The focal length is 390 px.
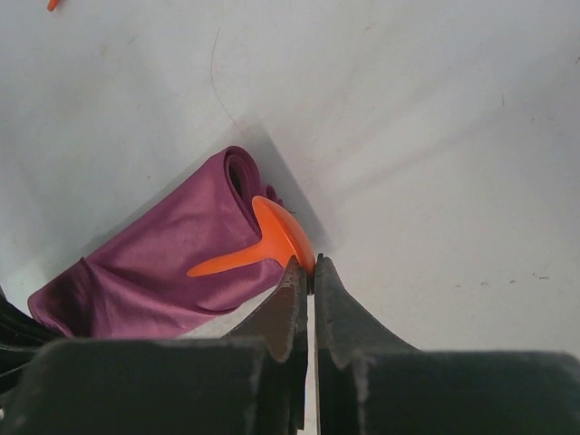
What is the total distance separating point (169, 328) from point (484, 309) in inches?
8.59

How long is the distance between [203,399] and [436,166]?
0.224m

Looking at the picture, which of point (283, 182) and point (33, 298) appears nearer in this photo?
point (283, 182)

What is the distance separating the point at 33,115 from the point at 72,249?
0.124m

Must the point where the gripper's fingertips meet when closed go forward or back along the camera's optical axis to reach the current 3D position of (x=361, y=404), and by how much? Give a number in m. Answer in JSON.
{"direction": "back", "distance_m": 0.118}

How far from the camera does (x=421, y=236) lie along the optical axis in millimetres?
236

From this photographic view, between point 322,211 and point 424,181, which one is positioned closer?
point 424,181

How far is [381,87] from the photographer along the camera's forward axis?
0.237 metres

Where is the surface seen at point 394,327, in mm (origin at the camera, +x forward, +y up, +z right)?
(247, -71, 68)

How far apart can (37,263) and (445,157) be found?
0.366 metres

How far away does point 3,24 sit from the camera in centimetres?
36.2

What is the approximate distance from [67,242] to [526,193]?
0.362m

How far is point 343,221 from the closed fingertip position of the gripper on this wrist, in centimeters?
11.0

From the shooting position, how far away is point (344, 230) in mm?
255

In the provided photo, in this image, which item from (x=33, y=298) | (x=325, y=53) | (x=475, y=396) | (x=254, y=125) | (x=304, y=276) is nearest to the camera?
(x=475, y=396)

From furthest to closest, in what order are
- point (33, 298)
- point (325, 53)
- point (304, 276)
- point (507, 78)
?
point (33, 298) > point (325, 53) > point (507, 78) > point (304, 276)

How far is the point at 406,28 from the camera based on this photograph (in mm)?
228

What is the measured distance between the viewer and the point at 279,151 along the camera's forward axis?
0.879ft

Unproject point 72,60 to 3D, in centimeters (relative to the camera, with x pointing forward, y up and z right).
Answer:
(33.4, 13.0, -17.9)

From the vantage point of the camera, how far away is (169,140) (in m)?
0.302

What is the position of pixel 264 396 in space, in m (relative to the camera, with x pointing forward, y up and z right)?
(0.036, -0.016, -0.002)

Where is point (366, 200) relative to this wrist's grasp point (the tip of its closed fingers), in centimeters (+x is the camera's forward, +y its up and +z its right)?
(9.8, 2.8, 4.1)

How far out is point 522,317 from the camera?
217 mm

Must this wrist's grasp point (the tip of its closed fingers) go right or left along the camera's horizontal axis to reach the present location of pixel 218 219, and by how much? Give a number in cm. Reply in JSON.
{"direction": "left", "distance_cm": 5.7}

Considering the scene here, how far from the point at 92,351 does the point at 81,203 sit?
353 millimetres

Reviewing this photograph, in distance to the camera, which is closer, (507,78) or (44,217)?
(507,78)

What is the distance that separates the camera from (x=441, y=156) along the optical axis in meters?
0.227
